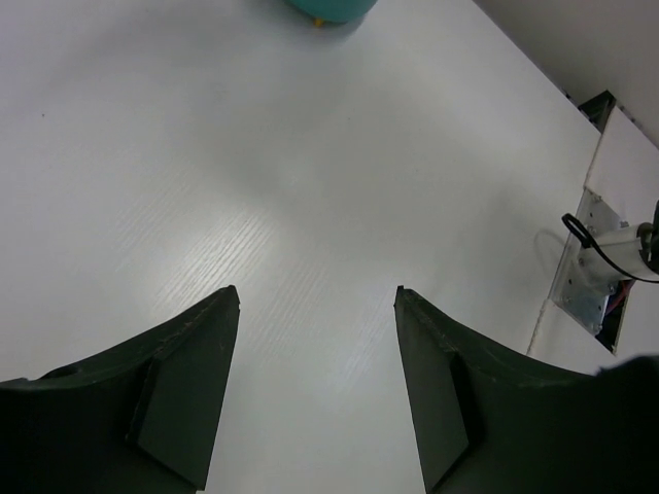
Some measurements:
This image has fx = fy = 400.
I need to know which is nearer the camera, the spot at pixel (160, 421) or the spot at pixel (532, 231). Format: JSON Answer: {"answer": "spot at pixel (160, 421)"}
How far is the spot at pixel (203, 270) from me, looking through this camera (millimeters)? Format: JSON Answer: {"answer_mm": 349}
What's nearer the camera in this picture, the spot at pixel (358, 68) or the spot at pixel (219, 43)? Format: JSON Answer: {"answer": "spot at pixel (219, 43)"}
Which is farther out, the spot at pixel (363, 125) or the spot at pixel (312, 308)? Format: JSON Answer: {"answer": "spot at pixel (363, 125)"}
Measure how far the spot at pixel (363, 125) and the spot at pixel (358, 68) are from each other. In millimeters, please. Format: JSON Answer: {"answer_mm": 74}
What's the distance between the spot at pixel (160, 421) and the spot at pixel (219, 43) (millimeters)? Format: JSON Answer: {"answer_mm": 411}
